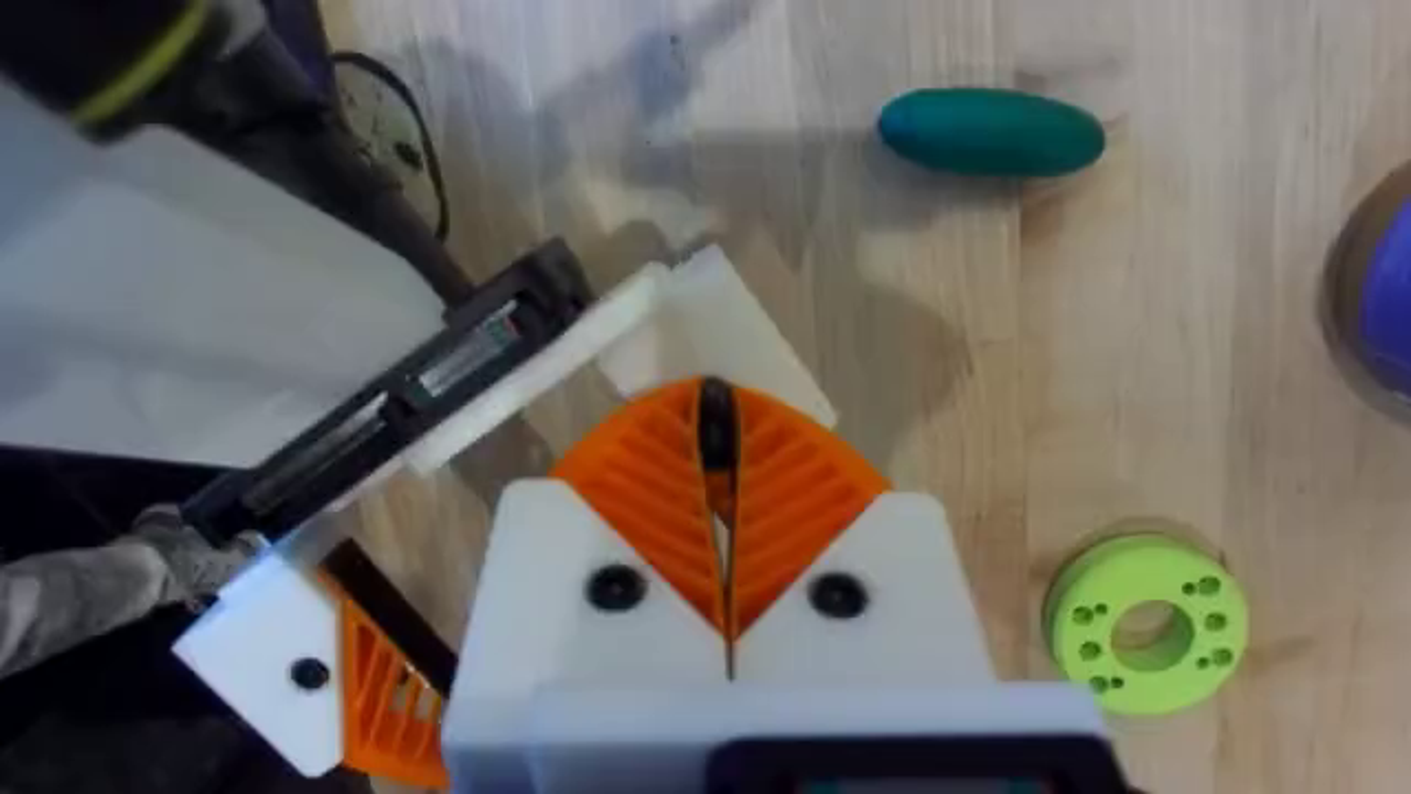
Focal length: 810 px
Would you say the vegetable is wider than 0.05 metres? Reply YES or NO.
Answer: NO
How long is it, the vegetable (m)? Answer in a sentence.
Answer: I make the vegetable about 0.089 metres.
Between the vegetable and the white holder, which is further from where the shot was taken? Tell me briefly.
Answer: The vegetable, I'd say.
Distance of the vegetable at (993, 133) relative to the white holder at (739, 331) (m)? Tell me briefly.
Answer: approx 0.180 metres
